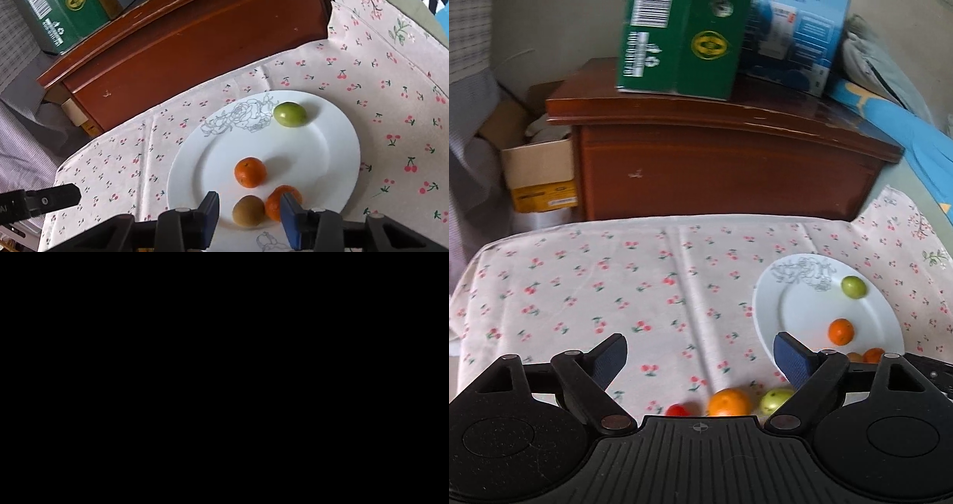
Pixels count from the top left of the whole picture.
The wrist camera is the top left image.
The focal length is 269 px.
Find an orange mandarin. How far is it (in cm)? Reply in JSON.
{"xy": [250, 171], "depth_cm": 24.9}
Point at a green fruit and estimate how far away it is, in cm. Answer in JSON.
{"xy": [289, 114], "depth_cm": 28.0}
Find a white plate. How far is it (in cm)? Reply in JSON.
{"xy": [338, 146], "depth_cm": 24.9}
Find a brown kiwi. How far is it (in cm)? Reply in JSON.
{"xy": [248, 211], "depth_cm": 22.0}
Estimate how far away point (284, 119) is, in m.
0.283
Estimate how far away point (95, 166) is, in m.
0.402
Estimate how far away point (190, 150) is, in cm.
31.8
